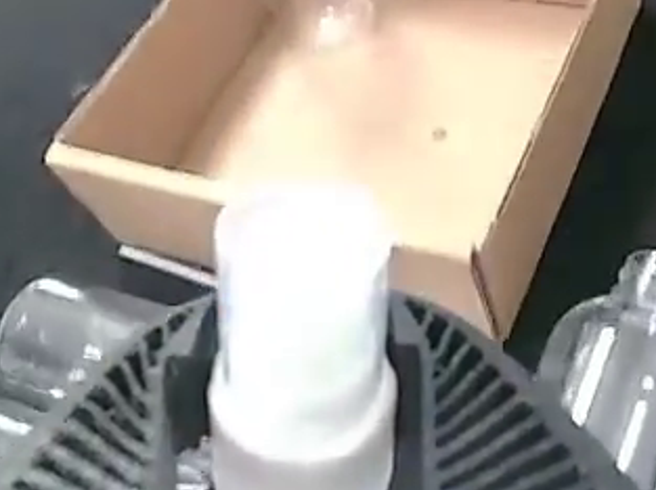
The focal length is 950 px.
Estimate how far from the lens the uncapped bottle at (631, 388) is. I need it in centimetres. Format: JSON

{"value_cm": 22.2}

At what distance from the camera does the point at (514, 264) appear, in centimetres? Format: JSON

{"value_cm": 25.1}

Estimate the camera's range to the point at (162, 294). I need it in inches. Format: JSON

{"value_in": 12.2}

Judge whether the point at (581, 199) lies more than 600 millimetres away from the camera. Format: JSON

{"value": false}

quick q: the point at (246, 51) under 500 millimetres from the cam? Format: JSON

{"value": true}

